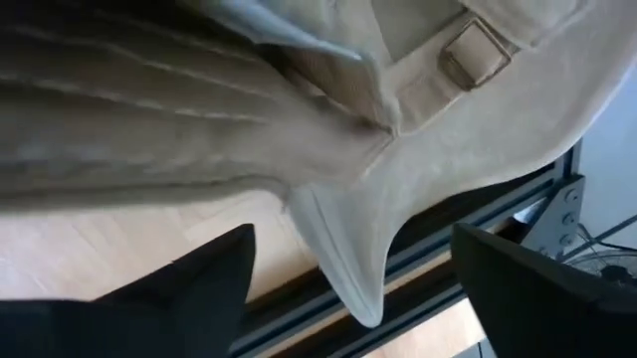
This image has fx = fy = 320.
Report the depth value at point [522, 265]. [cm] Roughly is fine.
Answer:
7cm from the camera.
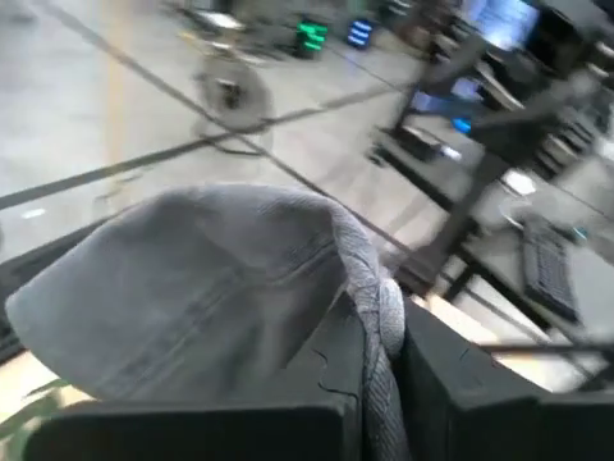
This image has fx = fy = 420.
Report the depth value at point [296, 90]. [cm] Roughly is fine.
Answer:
442cm from the camera.
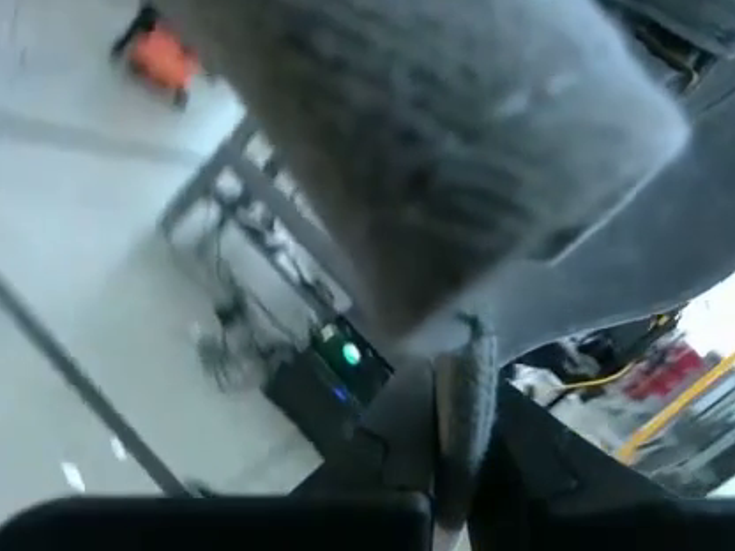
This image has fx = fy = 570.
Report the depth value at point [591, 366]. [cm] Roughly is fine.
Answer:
268cm from the camera.
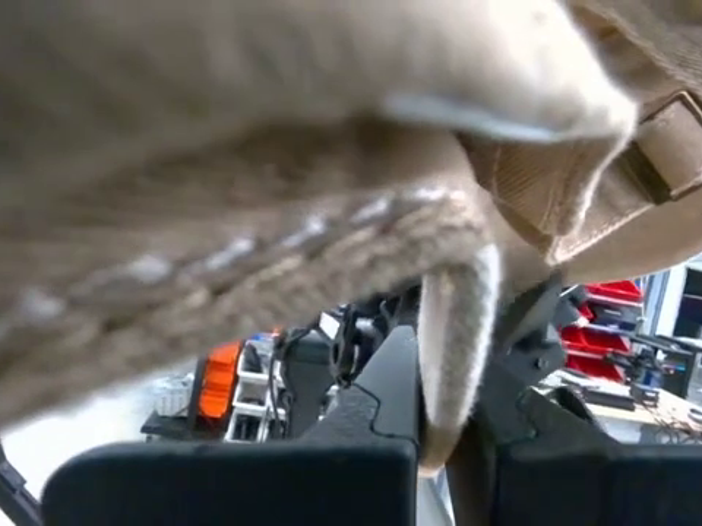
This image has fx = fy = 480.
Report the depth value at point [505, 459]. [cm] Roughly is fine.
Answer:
6cm from the camera.
